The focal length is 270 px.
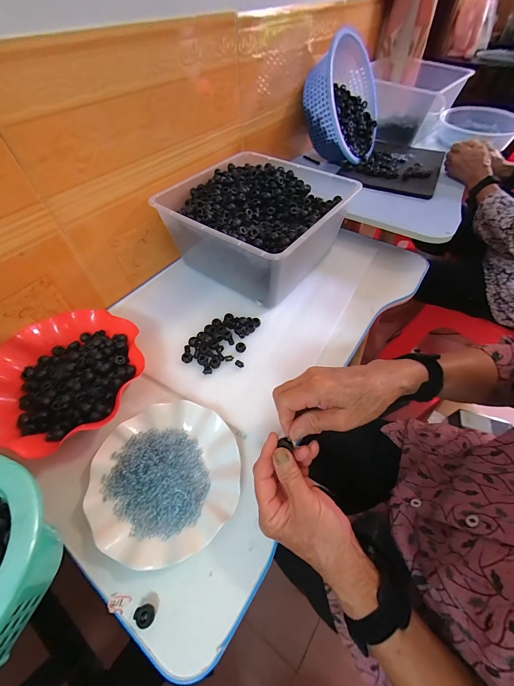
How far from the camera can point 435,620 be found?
0.291m

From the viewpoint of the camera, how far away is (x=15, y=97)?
0.311 meters

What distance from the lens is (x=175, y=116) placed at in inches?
19.16

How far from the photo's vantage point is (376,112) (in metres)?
0.849

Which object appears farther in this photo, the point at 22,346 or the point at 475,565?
the point at 22,346

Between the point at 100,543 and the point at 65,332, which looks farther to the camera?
the point at 65,332

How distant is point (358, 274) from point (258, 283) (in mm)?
252

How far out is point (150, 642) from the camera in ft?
0.877

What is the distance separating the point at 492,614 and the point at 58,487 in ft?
1.532

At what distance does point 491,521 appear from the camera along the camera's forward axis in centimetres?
26.0

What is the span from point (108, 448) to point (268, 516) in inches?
9.01

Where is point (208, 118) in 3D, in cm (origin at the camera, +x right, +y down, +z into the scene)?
(-9.8, -45.1, 54.4)

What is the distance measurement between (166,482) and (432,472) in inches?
14.03

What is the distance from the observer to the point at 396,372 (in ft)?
0.934

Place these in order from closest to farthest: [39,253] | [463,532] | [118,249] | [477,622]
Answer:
[477,622], [463,532], [39,253], [118,249]

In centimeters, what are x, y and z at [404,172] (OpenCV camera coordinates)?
(38.8, -44.8, 71.5)

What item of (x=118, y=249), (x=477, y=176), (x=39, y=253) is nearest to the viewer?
(x=39, y=253)

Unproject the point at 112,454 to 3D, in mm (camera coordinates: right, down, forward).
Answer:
(-191, 146, 356)

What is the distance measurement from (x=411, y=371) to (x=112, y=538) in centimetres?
37.6

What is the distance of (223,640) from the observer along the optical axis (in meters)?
0.269

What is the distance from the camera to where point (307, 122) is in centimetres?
73.2

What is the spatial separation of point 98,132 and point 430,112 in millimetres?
957

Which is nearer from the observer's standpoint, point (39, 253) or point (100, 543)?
point (100, 543)
